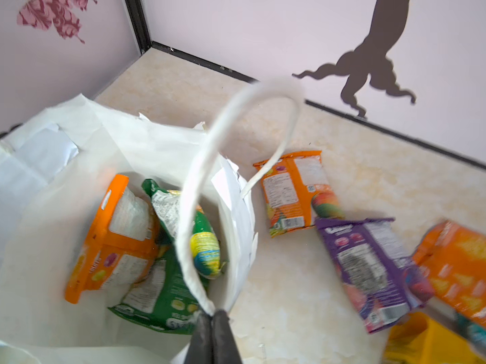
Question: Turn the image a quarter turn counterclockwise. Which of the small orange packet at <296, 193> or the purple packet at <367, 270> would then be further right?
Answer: the purple packet

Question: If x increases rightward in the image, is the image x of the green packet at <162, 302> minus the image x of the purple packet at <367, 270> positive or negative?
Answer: negative

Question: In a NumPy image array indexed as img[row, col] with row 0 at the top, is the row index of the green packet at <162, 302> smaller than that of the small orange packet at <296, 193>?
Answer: no

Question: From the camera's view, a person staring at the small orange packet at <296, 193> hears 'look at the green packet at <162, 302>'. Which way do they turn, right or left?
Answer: left

